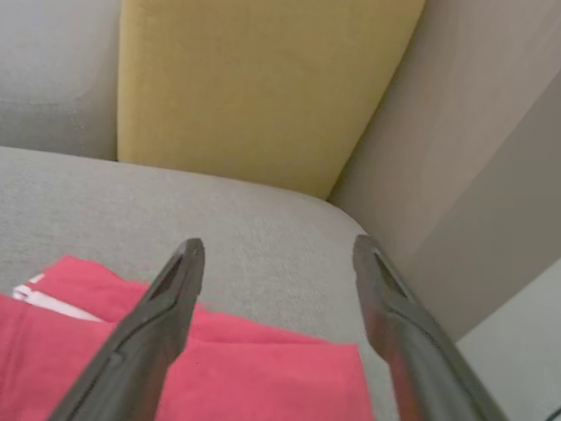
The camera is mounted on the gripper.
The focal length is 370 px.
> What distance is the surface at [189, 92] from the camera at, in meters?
0.386 meters
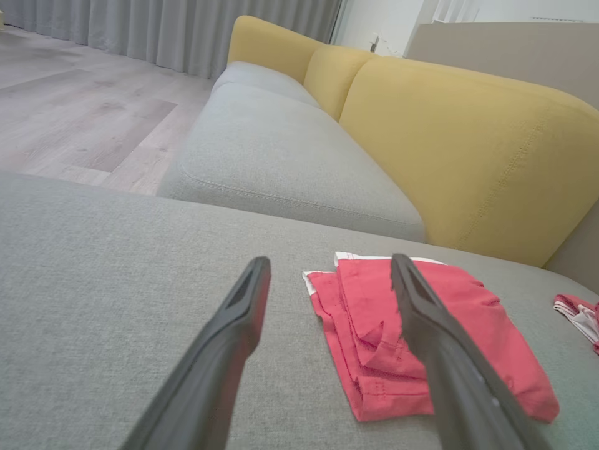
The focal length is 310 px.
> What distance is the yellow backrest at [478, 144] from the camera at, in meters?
0.623 meters
